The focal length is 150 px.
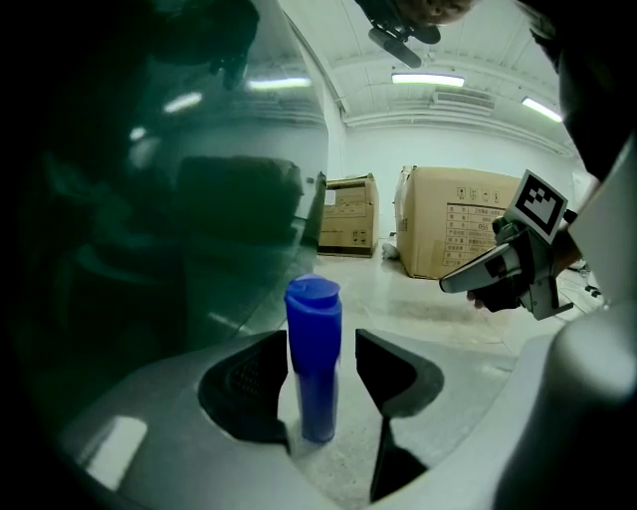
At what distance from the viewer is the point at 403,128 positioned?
2.356 m

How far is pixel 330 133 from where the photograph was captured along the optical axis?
6.117ft

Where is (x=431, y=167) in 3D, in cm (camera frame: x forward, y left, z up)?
(44.2, -41.6, 33.9)

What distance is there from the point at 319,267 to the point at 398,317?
0.500 meters

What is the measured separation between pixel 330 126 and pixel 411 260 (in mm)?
2393

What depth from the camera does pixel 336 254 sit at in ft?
3.436

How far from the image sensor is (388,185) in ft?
8.984

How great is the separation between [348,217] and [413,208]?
0.477 metres

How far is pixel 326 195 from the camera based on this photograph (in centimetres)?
97.4

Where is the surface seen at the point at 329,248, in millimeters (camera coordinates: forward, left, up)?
(1060, -65, 67)

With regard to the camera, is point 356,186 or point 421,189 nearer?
point 421,189

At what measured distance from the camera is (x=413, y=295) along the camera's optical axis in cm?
41.9

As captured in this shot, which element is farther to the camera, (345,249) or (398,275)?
(345,249)

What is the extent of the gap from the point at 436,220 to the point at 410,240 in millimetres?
129

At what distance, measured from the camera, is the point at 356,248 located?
38.65 inches

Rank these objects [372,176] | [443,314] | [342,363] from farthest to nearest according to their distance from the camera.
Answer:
[372,176] > [443,314] > [342,363]

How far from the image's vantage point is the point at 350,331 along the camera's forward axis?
0.946 ft
